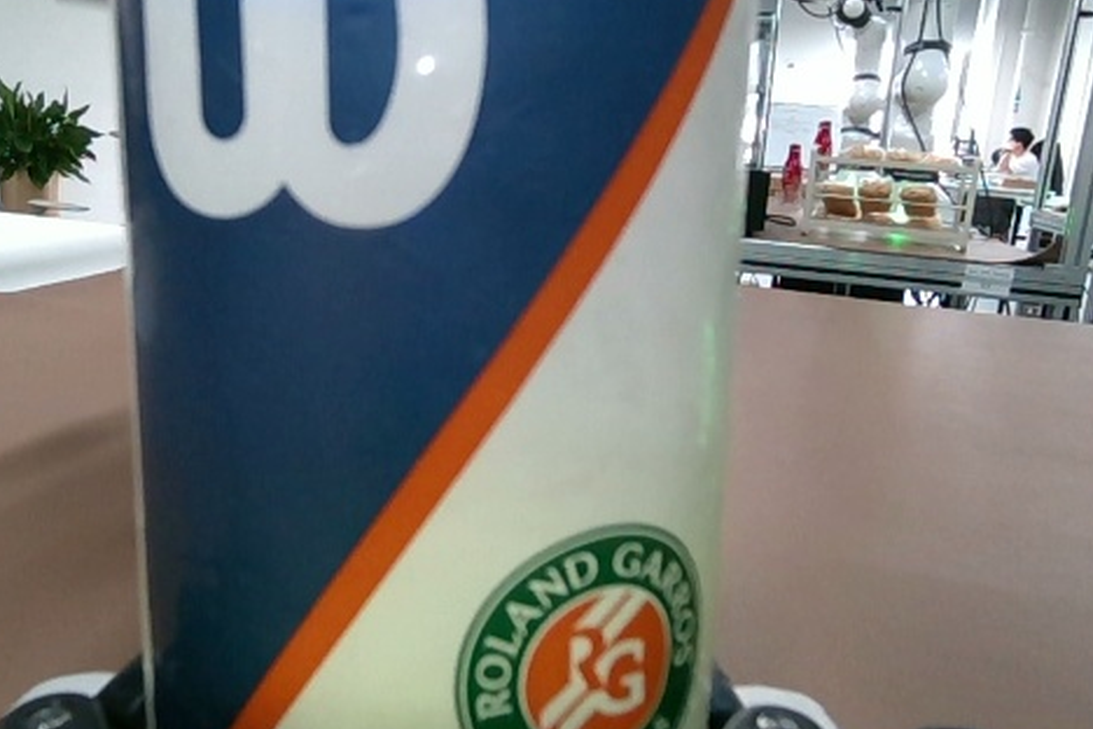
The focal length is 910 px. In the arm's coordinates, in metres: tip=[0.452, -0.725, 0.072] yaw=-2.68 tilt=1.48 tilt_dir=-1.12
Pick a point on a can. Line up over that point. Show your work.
Can: at (435, 22)
Going straight down, the gripper lands: below the picture
Offset right in the picture ≈ -0.002 m
Offset up in the picture ≈ -0.077 m, ignoring height (the point only appears above the landing spot because of the viewpoint)
Picture right, in the arm's axes = (cos(yaw), sin(yaw)) = (cos(-2.68), sin(-2.68)) = (-0.895, -0.445)
Picture up, in the arm's axes = (-sin(yaw), cos(yaw)) = (0.445, -0.895)
Move = offset right × picture right + offset up × picture up = -0.002 × (-0.895, -0.445) + (-0.077) × (0.445, -0.895) = (-0.032, 0.070) m
New position = tip + move = (0.452, -0.725) + (-0.032, 0.070) = (0.420, -0.655) m
Length of the move = √((-0.032)² + 0.070²) = 0.077 m
Lined up before the move (within 0.02 m)? 0.077 ≥ 0.02, so no
